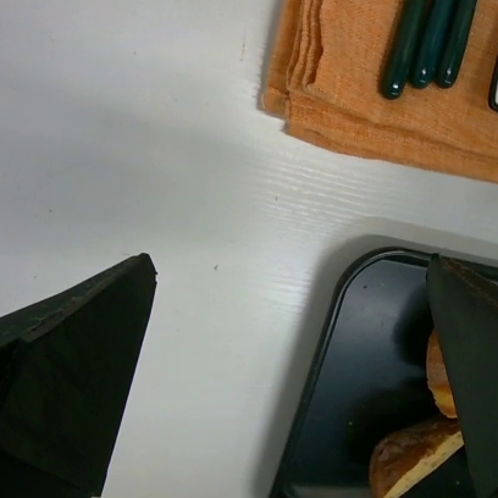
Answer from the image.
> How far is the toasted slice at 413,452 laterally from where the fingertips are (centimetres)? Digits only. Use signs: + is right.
7.9
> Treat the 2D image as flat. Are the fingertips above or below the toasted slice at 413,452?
above
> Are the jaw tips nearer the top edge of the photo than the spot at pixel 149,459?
yes
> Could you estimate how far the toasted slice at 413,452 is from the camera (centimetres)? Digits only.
33.6
